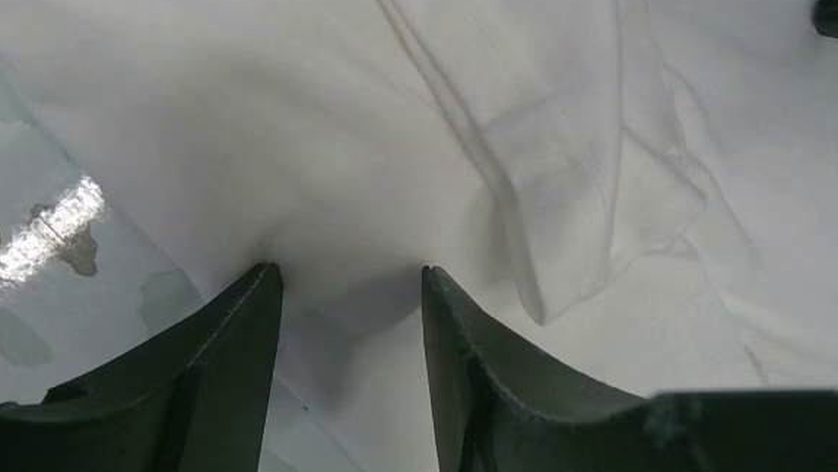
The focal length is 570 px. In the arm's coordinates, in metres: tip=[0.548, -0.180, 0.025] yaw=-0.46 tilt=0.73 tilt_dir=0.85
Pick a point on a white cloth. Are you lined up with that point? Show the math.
White cloth: at (177, 9)
Going straight down, the gripper lands at: (344, 268)
Offset right in the picture ~ -0.040 m
Offset up in the picture ~ 0.067 m
Picture right, in the arm's axes = (cos(yaw), sin(yaw)) = (cos(-0.46), sin(-0.46)) = (0.896, -0.444)
Picture up, in the arm's axes = (-sin(yaw), cos(yaw)) = (0.444, 0.896)
Move = offset right * picture right + offset up * picture up = -0.040 * (0.896, -0.444) + 0.067 * (0.444, 0.896) = (-0.006, 0.078) m
Target = tip + move = (0.548, -0.180) + (-0.006, 0.078) = (0.542, -0.102) m
Length of the move = sqrt((-0.006)**2 + 0.078**2) = 0.078 m
Lined up (within 0.02 m)? 0.078 >= 0.02, so no
